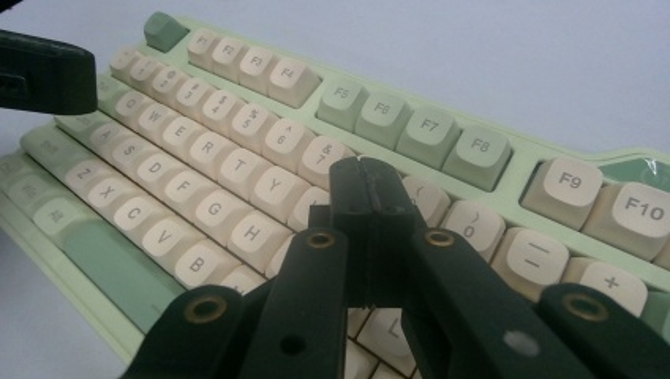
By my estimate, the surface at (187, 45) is 189mm from the camera.
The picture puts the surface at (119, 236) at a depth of 134mm.
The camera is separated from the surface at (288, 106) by 152mm.
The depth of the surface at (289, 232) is 121mm.
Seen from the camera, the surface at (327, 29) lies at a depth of 228mm.
